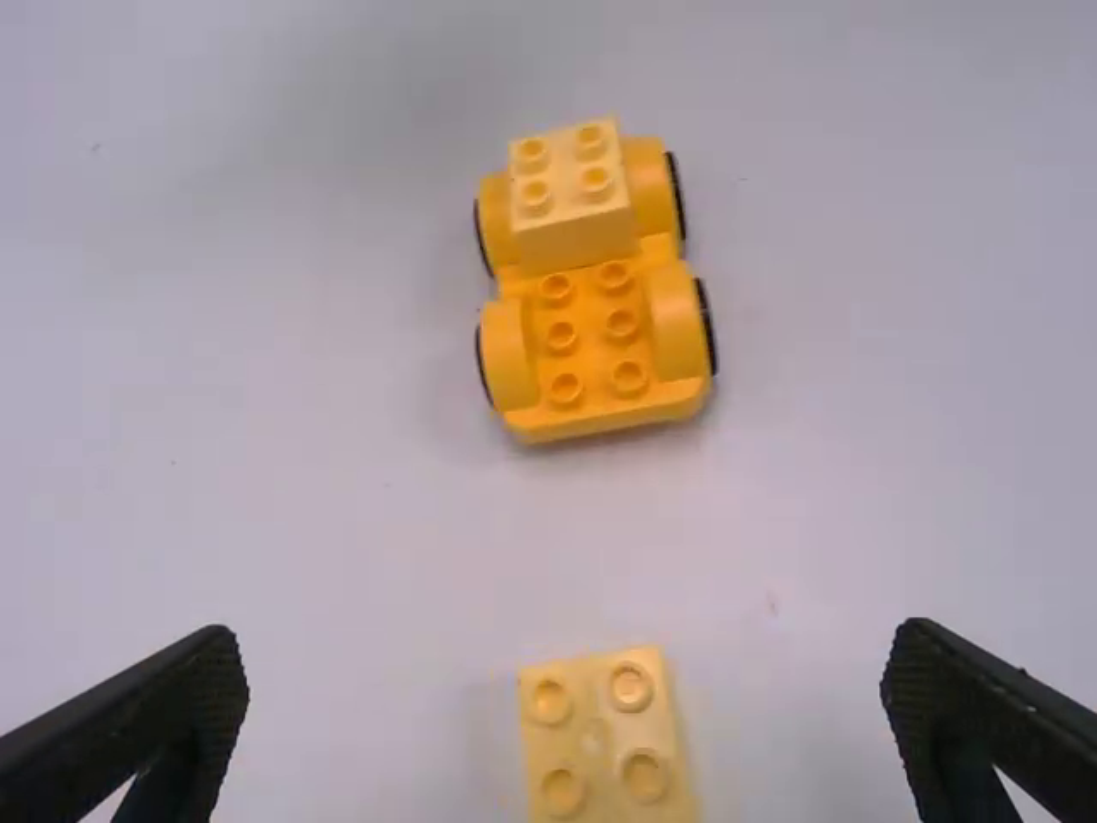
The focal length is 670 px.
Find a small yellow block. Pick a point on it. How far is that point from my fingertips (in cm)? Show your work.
Where the fingertips would meet: at (566, 661), depth ≈ 9.5 cm
Small yellow block: at (604, 744), depth ≈ 13.4 cm
Forward = object depth - fingertip depth = 13.4 - 9.5 = 3.9 cm
Right of the fingertips ≈ 0.8 cm
Down from the fingertips ≈ 3.1 cm
Total distance = √(forward² + right² + down²) = √(3.9² + 0.8² + 3.1²) = 5.0 cm
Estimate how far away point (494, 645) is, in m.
0.168
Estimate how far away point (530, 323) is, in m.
0.179
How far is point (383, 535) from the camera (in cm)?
18.8
